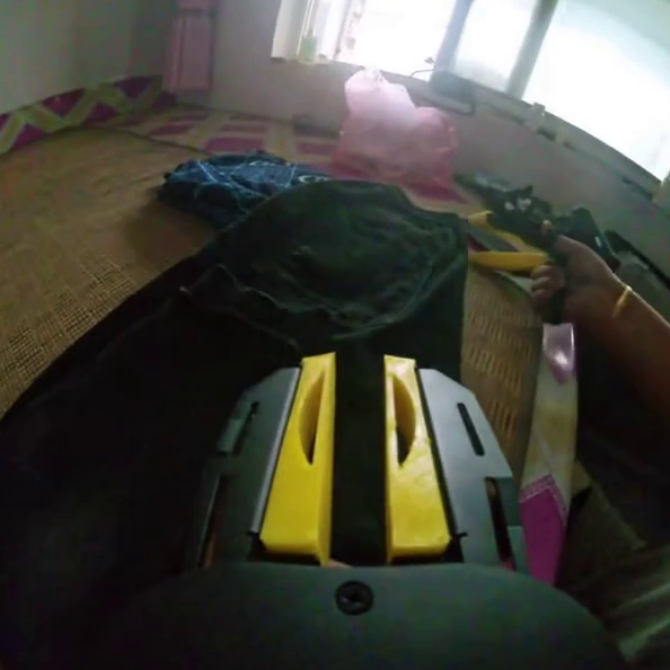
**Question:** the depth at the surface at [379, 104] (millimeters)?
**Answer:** About 775 mm.

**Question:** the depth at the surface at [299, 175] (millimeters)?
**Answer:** About 565 mm.

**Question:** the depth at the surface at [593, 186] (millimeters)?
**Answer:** About 852 mm.

